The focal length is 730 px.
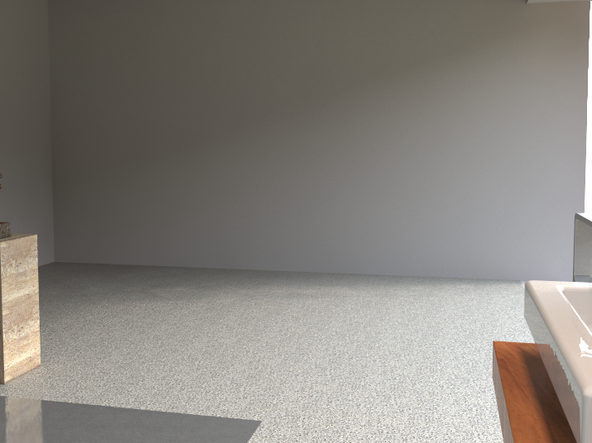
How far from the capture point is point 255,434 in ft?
9.68

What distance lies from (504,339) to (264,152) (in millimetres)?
3050

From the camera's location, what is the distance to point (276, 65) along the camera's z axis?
21.8 feet

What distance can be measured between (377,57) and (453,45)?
64 centimetres

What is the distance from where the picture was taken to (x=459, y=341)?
4386 millimetres

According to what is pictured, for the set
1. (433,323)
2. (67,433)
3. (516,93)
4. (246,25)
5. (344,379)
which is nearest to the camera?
(67,433)

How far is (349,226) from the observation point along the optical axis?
21.8 ft

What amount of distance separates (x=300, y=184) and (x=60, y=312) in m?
2.55

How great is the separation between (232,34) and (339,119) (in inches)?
50.2

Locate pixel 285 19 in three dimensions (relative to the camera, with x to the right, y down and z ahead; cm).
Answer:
(-10, -182, 657)

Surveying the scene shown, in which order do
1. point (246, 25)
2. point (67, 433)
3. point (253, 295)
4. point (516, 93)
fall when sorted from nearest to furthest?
1. point (67, 433)
2. point (253, 295)
3. point (516, 93)
4. point (246, 25)

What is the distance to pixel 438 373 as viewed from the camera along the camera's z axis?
378cm

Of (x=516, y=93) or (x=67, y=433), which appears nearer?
(x=67, y=433)

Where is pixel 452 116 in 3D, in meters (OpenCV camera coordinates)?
(1.34, -0.91, 6.36)

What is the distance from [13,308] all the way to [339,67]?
3894 mm

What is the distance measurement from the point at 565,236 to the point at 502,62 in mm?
1552

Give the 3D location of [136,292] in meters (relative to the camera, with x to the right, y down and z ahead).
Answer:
(-1.27, 0.56, 5.78)

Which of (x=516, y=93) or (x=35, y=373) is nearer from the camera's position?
(x=35, y=373)

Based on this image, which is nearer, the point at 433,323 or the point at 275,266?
the point at 433,323

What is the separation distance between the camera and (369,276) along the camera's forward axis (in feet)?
21.5

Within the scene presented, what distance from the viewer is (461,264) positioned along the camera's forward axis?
6478 mm

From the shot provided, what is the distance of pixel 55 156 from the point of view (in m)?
7.17

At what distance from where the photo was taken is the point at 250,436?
9.59 ft
